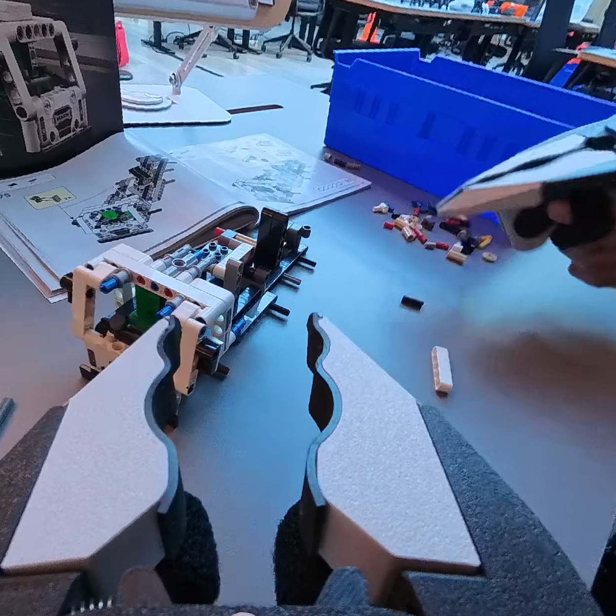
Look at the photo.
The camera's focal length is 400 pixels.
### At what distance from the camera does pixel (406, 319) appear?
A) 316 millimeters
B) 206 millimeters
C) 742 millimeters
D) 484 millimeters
A)

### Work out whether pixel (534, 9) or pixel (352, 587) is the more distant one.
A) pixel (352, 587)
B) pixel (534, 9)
B)

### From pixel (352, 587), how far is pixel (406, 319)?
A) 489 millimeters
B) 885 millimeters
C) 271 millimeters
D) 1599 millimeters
C)

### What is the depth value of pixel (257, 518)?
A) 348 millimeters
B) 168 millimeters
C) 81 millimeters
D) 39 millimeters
B)

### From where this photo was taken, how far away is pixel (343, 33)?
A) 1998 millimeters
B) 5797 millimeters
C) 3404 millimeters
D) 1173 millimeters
C)

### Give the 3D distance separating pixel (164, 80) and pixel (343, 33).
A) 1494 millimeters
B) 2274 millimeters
A)

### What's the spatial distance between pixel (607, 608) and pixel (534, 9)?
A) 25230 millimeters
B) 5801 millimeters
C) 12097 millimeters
B)

